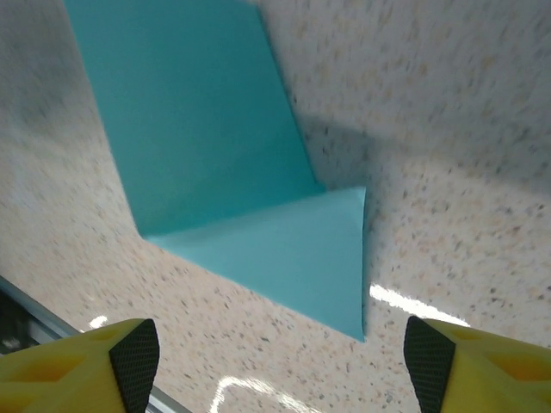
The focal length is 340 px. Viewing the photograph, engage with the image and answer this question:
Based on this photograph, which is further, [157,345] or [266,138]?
[266,138]

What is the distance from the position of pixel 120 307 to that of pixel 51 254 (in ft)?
0.318

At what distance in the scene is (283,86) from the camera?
0.179 metres

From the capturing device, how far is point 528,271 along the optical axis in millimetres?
146

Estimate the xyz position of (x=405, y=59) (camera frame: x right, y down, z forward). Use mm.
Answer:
(58, -68, 152)

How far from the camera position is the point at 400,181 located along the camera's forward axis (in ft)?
0.533

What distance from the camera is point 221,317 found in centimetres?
23.2

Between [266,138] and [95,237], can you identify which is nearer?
[266,138]

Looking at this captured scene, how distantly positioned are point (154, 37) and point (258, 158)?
0.066m

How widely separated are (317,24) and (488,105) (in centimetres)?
8.8

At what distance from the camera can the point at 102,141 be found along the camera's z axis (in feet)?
0.831

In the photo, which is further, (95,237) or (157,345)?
(95,237)

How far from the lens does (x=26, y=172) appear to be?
0.307 meters

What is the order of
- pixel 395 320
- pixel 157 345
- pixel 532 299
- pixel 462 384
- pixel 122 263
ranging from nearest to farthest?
pixel 462 384
pixel 157 345
pixel 532 299
pixel 395 320
pixel 122 263

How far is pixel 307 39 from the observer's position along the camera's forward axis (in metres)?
0.170

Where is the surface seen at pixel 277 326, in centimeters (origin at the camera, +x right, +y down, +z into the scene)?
(0.1, 7.3, 21.2)

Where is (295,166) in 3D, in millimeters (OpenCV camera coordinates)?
(10, -22, 174)

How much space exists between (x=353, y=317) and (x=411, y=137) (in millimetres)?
97

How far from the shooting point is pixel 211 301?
23.3 cm

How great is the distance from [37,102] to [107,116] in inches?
8.74

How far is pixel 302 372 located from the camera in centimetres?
21.0

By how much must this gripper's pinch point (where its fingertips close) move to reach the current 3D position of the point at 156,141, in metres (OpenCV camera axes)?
(-0.047, -0.061, 0.035)

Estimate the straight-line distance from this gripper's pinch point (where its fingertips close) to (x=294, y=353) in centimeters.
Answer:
12.9

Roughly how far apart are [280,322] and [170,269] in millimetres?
92

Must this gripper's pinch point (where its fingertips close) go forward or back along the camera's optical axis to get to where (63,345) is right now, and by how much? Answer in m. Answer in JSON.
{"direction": "back", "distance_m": 0.020}

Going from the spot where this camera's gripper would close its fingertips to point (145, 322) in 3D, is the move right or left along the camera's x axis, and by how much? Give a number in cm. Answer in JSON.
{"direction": "left", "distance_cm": 3.5}

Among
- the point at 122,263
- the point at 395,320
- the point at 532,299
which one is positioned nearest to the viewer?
the point at 532,299
